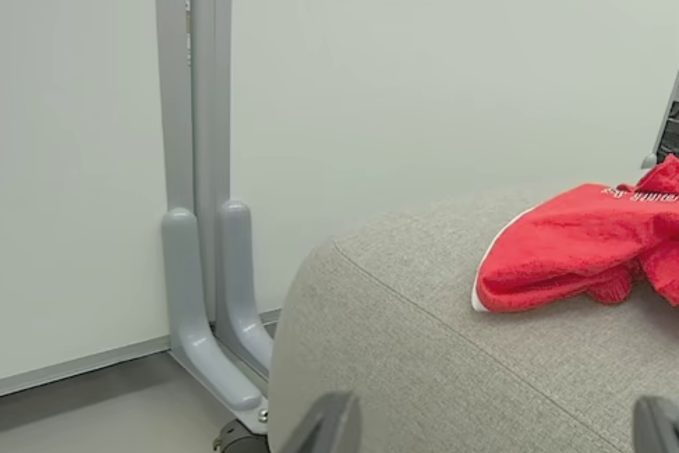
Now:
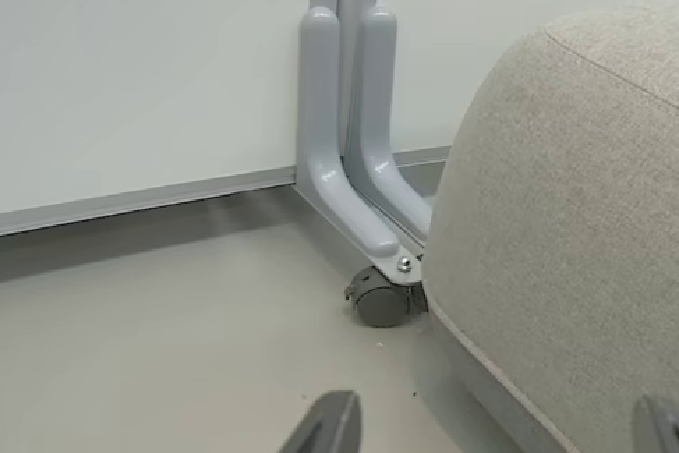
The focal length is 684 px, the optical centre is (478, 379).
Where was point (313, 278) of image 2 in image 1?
[193, 430]
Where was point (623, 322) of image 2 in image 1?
out of view
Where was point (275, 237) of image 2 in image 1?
[165, 394]
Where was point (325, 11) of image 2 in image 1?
[183, 211]
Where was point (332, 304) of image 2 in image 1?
out of view
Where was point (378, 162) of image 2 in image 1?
[245, 324]
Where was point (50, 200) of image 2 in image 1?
out of view
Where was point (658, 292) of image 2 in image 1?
[410, 446]
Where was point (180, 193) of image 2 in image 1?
[63, 369]
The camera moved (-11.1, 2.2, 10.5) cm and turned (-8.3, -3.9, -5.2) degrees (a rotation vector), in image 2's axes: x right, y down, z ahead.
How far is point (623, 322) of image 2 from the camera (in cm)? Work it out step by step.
Same point in image 1: out of view, so can't triangulate
Estimated depth: about 38.5 cm
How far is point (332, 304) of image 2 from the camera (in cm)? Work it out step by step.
Same point in image 1: out of view, so can't triangulate
Estimated depth: about 68.9 cm
